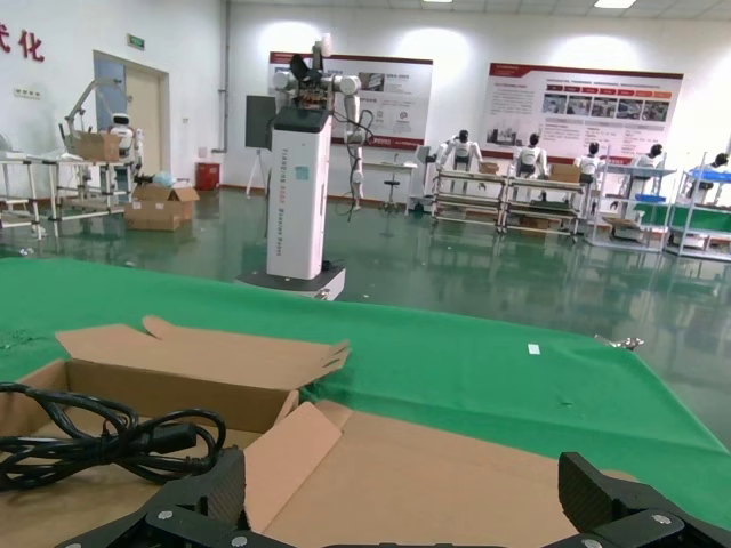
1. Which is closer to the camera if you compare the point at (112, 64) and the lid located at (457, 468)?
The lid located at (457, 468) is nearer.
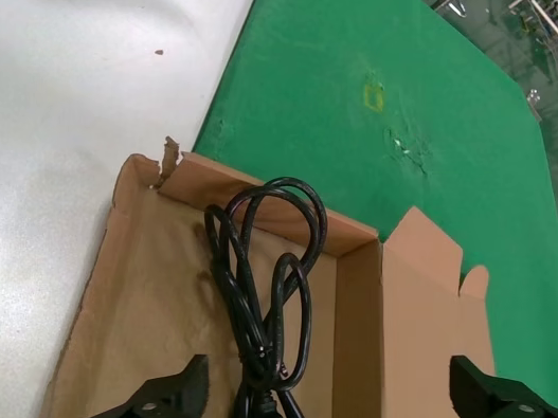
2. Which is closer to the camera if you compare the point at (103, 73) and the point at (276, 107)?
The point at (103, 73) is nearer.
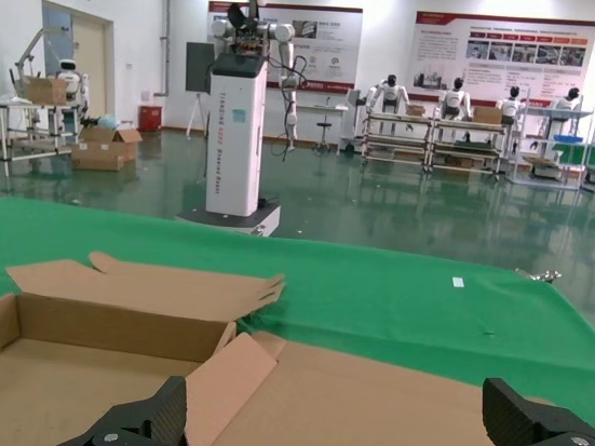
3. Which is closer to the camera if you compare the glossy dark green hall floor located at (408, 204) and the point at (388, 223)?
The point at (388, 223) is nearer.
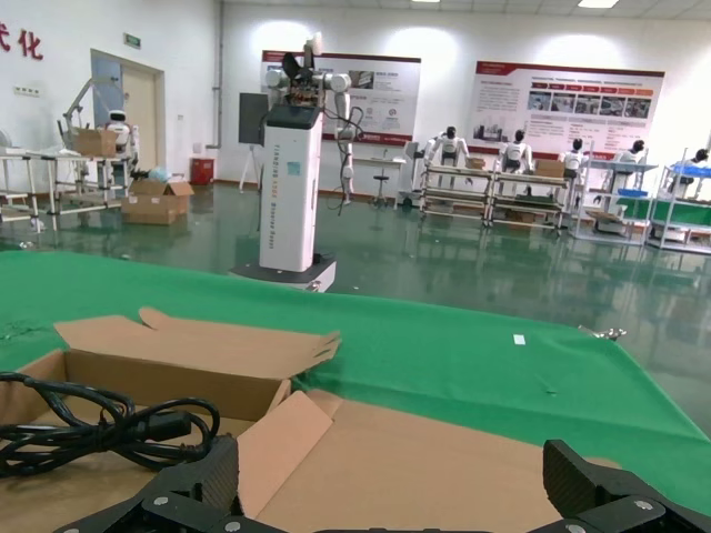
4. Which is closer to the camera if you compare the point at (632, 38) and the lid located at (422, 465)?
The lid located at (422, 465) is nearer.
